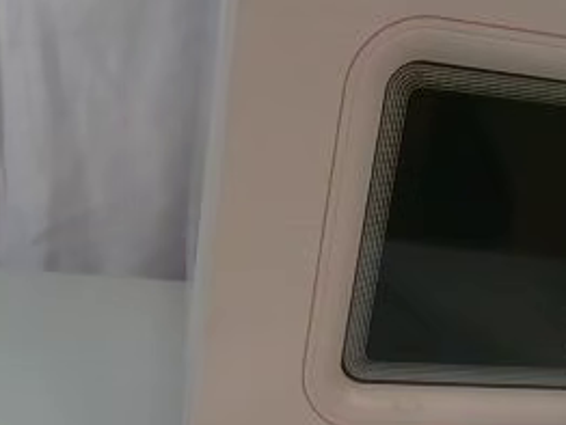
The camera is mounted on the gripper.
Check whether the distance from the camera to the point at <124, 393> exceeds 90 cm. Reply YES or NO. NO.
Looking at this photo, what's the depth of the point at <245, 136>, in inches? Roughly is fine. 11
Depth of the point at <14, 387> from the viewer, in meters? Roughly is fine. 0.44
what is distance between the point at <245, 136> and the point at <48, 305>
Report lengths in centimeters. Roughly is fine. 29
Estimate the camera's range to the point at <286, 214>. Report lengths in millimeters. 295
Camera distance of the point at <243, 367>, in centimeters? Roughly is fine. 31
